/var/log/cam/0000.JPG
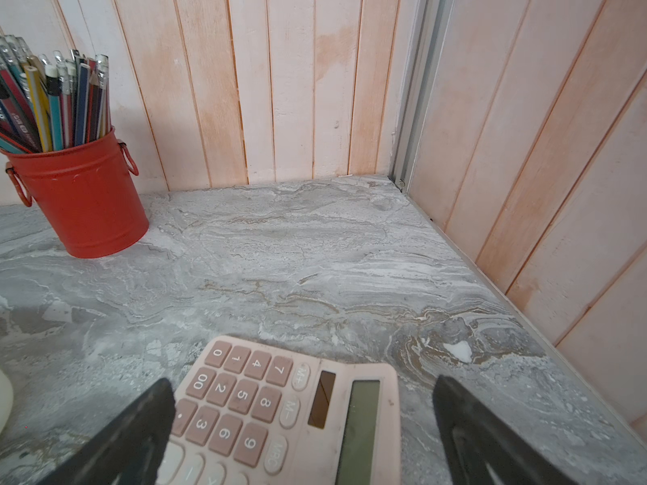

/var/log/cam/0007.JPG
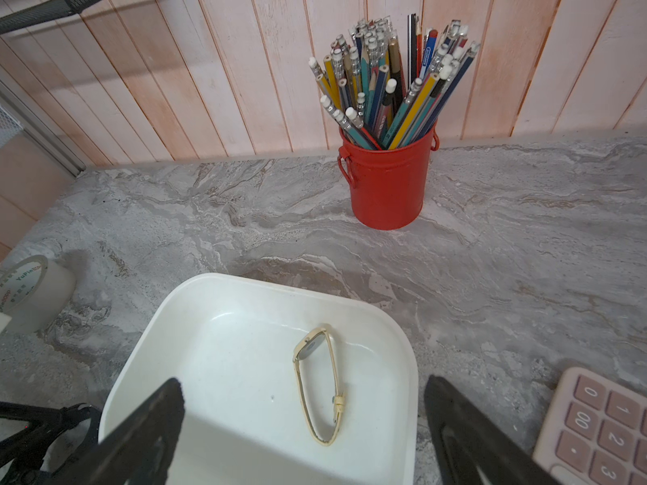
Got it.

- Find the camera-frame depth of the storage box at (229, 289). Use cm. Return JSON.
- {"answer_cm": 29.0}
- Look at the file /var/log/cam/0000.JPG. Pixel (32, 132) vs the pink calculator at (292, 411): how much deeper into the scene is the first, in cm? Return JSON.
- {"answer_cm": 5.4}
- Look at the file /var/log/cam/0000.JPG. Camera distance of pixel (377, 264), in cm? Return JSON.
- {"answer_cm": 31.1}
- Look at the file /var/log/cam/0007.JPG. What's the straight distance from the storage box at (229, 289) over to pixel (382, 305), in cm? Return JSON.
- {"answer_cm": 16.7}
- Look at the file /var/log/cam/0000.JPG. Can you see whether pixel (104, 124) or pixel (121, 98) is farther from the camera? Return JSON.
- {"answer": "pixel (121, 98)"}
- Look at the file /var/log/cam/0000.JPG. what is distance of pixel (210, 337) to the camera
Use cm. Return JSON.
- {"answer_cm": 23.1}
